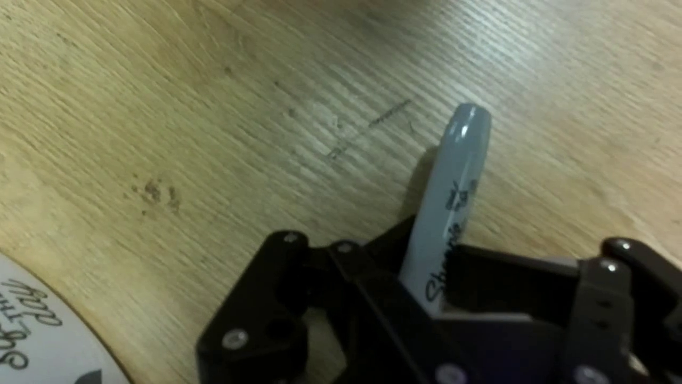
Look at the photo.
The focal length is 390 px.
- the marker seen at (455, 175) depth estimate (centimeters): 13.8
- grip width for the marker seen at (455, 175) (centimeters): 1.7
